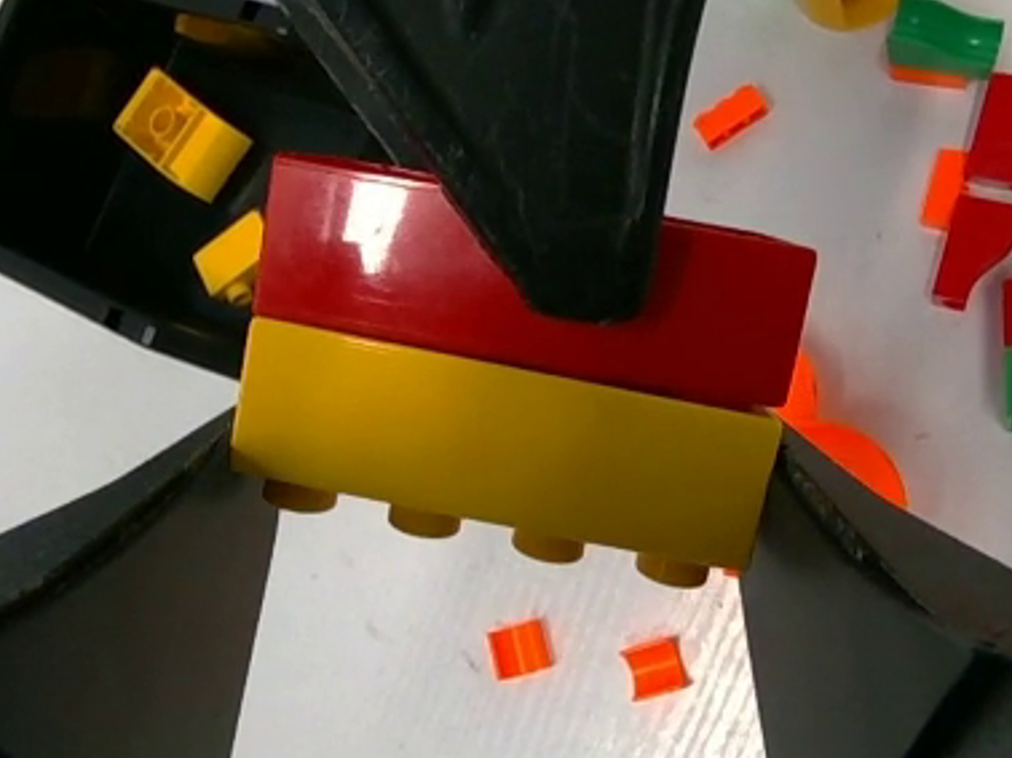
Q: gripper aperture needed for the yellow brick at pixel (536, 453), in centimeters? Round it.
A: 2
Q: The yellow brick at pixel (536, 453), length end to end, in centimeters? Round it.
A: 6
